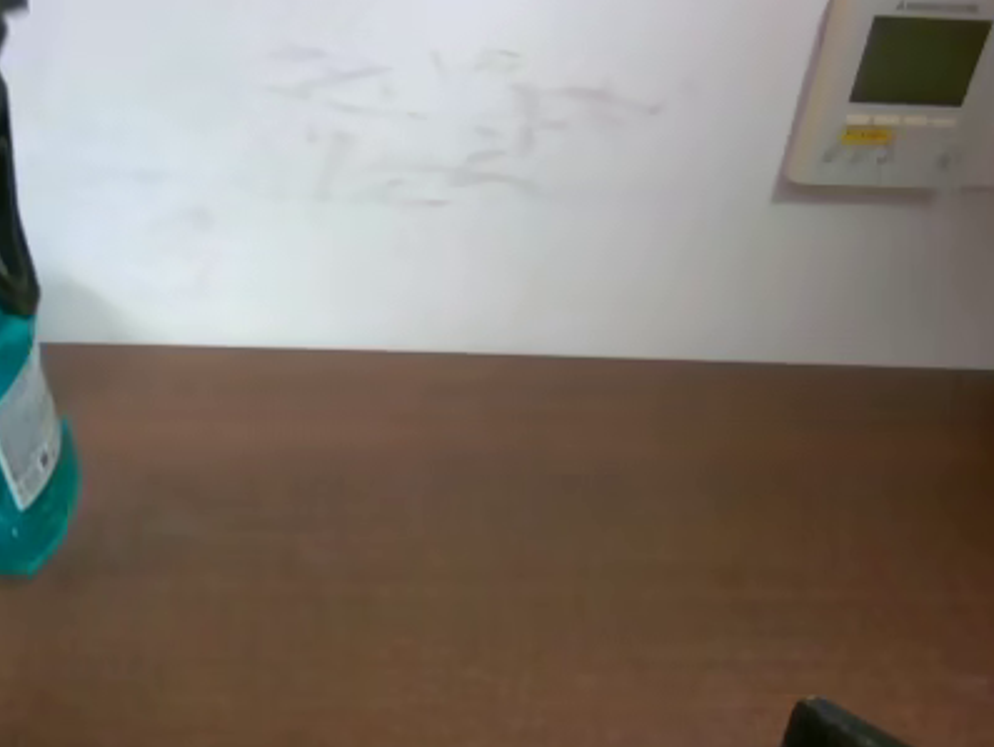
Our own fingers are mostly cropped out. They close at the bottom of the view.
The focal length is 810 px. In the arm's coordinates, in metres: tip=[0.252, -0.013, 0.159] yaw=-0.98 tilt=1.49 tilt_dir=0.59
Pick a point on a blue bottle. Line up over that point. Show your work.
Blue bottle: at (1, 458)
Where the gripper would land: below the image
Offset right in the image ≈ -0.156 m
Offset up in the image ≈ 0.225 m
Image right, in the arm's axes = (cos(yaw), sin(yaw)) = (cos(-0.98), sin(-0.98)) = (0.557, -0.830)
Image up, in the arm's axes = (-sin(yaw), cos(yaw)) = (0.830, 0.557)
Move = offset right · image right + offset up · image up = -0.156 · (0.557, -0.830) + 0.225 · (0.830, 0.557) = (0.100, 0.255) m
Target = tip + move = (0.252, -0.013) + (0.100, 0.255) = (0.352, 0.242) m
Length of the move = √(0.100² + 0.255²) = 0.274 m
Lined up before the move (within 0.02 m)? 0.274 ≥ 0.02, so no
